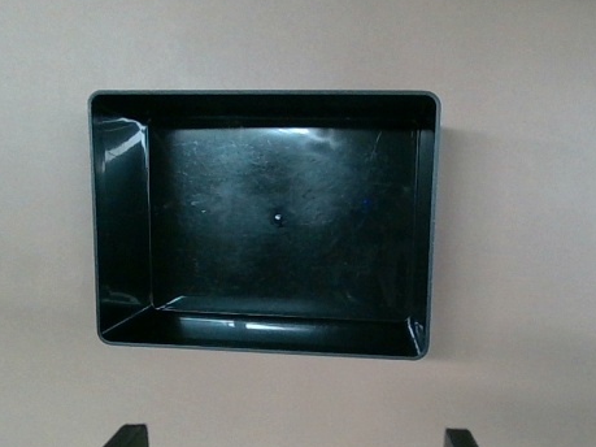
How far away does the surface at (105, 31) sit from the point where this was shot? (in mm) 588 mm, roughly.
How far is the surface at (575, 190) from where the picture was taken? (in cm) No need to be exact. Estimated at 51 cm.
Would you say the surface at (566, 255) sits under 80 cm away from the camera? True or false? true
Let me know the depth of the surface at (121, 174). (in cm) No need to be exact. Close to 55 cm.
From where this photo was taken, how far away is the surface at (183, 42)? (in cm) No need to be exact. I'd say 57 cm.
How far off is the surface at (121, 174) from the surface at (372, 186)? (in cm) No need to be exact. About 27 cm apart.
